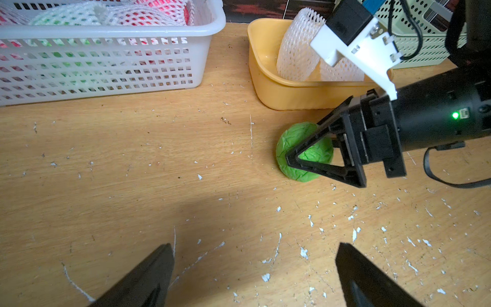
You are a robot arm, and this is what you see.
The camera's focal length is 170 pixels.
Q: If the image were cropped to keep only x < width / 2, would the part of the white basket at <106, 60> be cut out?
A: No
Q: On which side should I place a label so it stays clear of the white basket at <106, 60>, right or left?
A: Right
